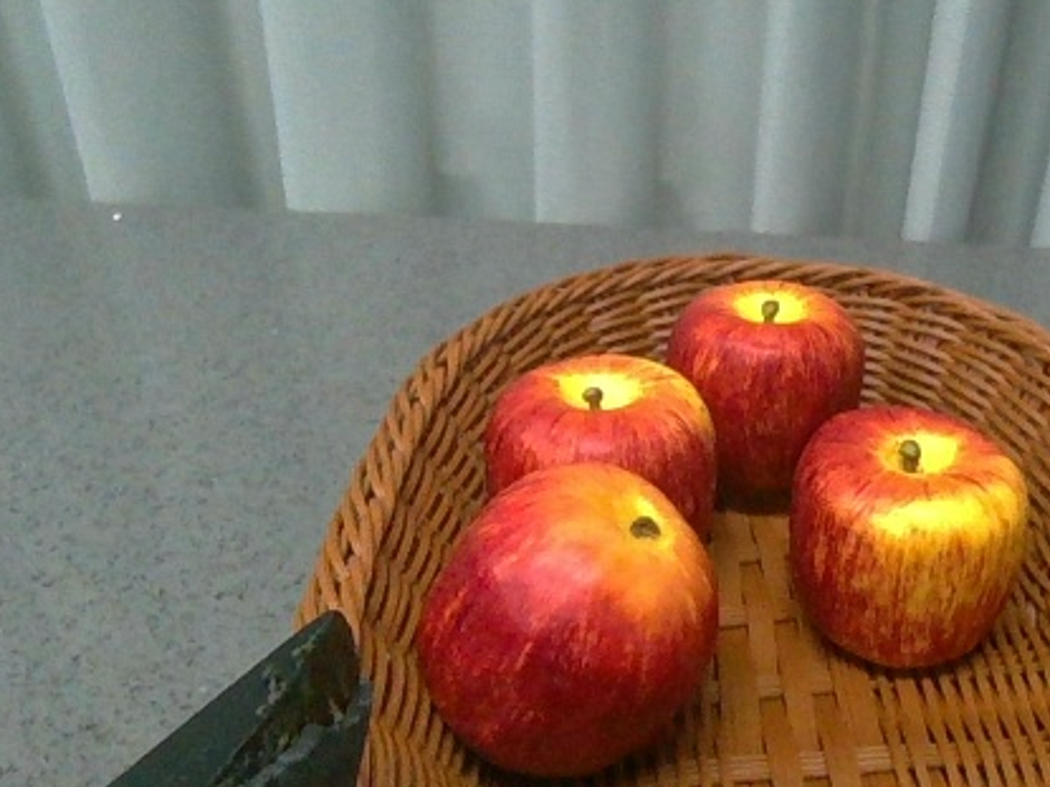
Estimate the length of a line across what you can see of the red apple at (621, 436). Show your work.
Physical span ≈ 6.8 cm
Endpoints: (495, 409), (715, 457)
Apparent span = √((715 − 495)² + (457 − 409)²) = 225 px
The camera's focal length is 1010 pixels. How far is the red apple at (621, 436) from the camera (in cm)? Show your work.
Depth = focal length × physical span ÷ apparent span = 1010 × 6.8 ÷ 225 = 30.5 cm
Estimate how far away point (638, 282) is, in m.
0.416
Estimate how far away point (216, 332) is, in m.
0.507
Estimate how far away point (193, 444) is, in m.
0.415
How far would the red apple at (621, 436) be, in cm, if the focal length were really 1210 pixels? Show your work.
Depth = focal length × physical span ÷ apparent span = 1210 × 6.8 ÷ 225 = 36.6 cm
